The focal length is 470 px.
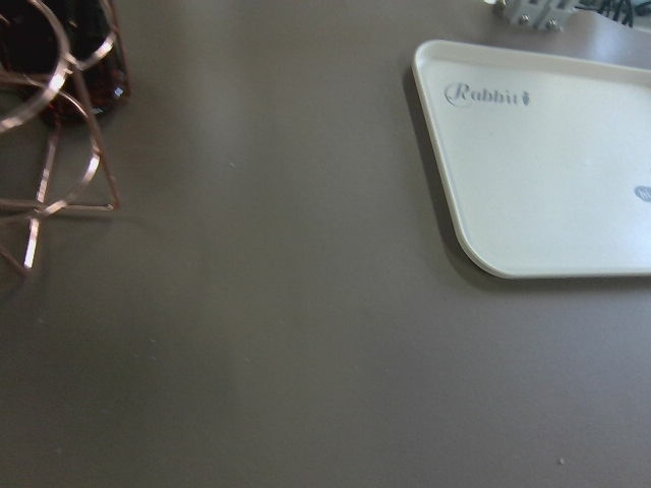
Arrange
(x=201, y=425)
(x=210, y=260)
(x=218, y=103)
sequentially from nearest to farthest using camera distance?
(x=201, y=425), (x=210, y=260), (x=218, y=103)

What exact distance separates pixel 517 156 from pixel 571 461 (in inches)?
9.17

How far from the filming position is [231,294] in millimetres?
285

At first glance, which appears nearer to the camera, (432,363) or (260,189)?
(432,363)

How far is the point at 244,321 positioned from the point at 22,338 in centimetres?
11.6

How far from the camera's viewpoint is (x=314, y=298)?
0.297 meters

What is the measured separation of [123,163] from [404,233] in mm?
194

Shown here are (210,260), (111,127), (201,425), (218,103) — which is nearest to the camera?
(201,425)

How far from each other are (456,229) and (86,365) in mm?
251

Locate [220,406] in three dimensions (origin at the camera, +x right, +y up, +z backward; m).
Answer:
(-0.057, -0.087, -0.257)

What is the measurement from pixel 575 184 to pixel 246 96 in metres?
0.279

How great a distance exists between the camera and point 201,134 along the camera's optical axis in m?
0.331

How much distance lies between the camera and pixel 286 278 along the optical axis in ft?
0.980

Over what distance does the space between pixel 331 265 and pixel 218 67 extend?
7.06 inches

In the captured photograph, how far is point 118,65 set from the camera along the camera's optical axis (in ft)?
0.987

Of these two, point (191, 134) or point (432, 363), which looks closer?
point (432, 363)

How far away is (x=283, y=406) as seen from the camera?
265mm

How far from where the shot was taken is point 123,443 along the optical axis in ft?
0.782

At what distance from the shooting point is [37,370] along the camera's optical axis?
24.3cm

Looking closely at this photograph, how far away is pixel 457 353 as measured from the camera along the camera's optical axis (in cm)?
30.4

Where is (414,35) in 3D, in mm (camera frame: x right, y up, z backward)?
(81, 195, -435)

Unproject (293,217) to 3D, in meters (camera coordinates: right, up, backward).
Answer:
(-0.022, 0.020, -0.319)

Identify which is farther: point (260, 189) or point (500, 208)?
point (500, 208)
